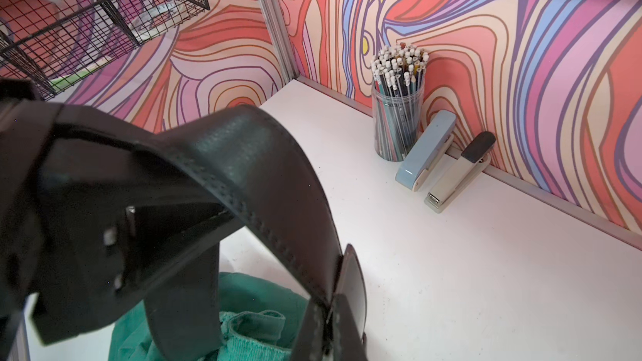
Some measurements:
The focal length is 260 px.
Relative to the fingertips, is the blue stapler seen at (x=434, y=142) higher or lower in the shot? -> higher
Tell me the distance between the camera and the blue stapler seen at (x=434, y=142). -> 46.0 centimetres
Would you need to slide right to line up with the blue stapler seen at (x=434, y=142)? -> yes
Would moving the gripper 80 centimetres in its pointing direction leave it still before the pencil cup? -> no
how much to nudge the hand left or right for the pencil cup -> 10.0 centimetres to the right
